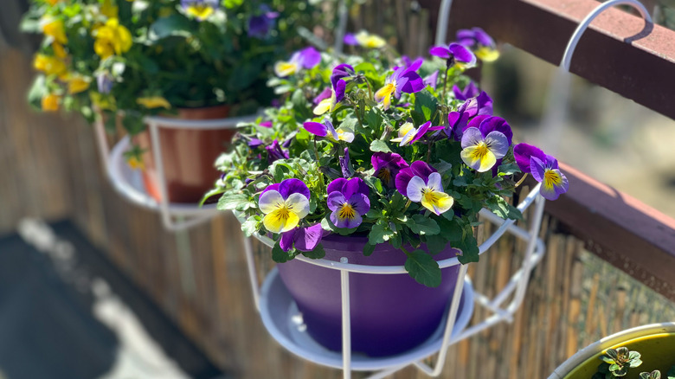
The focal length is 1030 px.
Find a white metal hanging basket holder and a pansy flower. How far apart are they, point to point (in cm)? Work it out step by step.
White metal hanging basket holder: at (134, 180), depth ~ 113.1 cm
Pansy flower: at (424, 187), depth ~ 70.3 cm
Difference across the image ~ 28.3 cm
Depth difference = 113.1 - 70.3 = 42.8 cm
Straight-line distance = sqrt(difference across the image**2 + depth difference**2) = sqrt(28.3**2 + 42.8**2) = 51.3 cm
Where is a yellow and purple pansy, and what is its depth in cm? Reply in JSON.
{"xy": [542, 170], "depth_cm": 71.5}
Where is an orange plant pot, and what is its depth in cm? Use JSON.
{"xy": [186, 156], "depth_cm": 102.5}
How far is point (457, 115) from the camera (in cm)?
73.3
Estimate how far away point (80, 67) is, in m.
0.984
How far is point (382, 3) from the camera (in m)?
1.092
